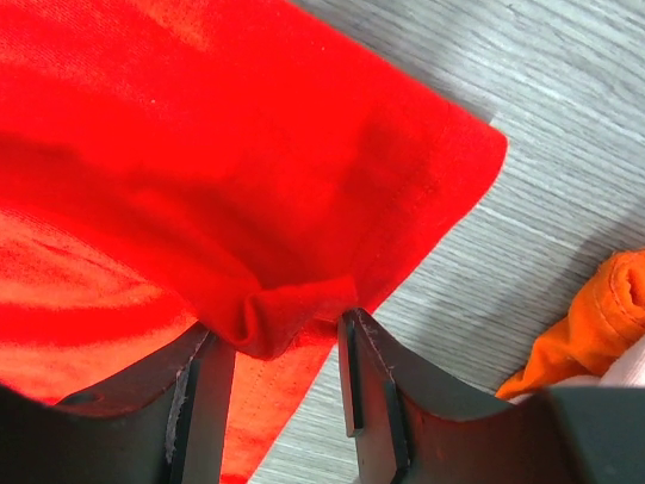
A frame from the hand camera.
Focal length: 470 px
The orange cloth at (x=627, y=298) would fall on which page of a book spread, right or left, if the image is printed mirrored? Left.
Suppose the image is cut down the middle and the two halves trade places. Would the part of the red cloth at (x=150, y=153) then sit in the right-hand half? Yes.
